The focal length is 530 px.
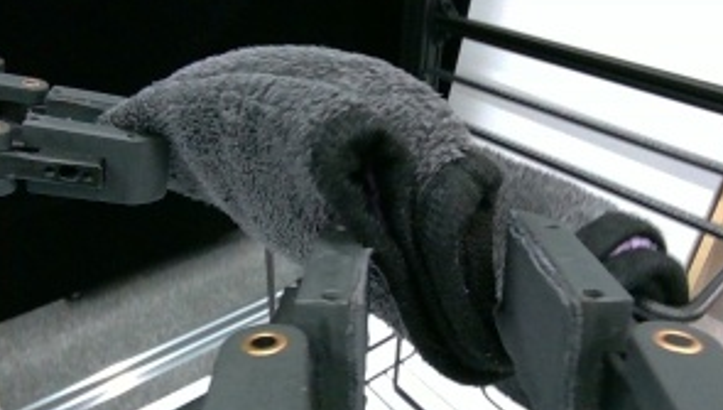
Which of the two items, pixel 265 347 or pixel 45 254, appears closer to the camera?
pixel 265 347

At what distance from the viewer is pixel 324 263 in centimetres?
8.8

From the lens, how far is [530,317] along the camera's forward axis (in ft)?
0.285

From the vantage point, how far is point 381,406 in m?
0.421

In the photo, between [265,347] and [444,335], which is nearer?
[265,347]

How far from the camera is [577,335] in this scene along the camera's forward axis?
73 millimetres

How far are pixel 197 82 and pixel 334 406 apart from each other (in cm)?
12.7

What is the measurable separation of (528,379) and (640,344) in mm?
27

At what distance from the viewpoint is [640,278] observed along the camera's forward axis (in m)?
0.106

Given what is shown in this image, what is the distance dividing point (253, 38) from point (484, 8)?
0.666 meters

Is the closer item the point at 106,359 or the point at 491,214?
the point at 491,214

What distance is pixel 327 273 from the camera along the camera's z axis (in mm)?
85

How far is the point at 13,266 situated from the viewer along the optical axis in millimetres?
1231

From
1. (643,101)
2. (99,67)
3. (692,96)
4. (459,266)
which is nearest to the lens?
(459,266)

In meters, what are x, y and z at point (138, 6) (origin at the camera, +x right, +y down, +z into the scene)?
(-0.438, -0.391, 1.085)

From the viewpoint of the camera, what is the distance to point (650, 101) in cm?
124.0

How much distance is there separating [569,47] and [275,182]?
1.053 m

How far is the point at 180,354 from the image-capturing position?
1304 mm

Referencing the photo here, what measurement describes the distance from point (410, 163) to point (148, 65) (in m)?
1.156

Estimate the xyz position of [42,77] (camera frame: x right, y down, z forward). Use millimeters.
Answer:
(-597, -239, 1039)

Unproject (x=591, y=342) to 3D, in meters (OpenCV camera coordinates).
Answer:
(0.033, 0.019, 0.073)

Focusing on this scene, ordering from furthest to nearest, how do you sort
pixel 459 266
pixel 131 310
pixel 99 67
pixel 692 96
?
pixel 131 310
pixel 99 67
pixel 692 96
pixel 459 266

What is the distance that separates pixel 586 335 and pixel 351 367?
3.4 cm
